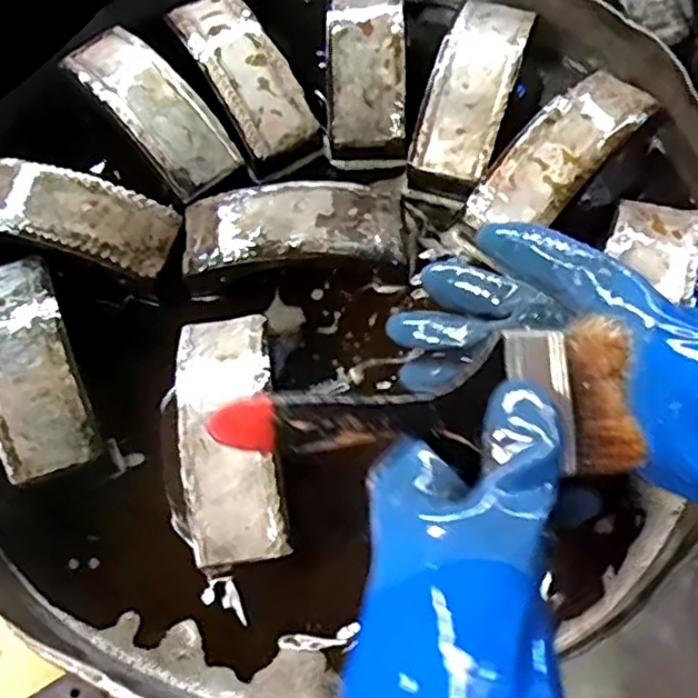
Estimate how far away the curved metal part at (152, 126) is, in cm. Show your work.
Edge pixels: (92, 38), (218, 183)
Real size ≈ 14.6 cm
Size in the image = √((218 - 92)² + (183 - 38)²) = 192 px
Focal length ≈ 720 px
Distance from the camera = focal length × real size / size in the image = 720 × 14.6 / 192 = 54.8 cm
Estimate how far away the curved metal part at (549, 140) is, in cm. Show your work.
Edge pixels: (618, 79), (474, 229)
Real size ≈ 14.8 cm
Size in the image = √((618 - 474)² + (229 - 79)²) = 208 px
Distance from the camera = focal length × real size / size in the image = 720 × 14.8 / 208 = 51.2 cm
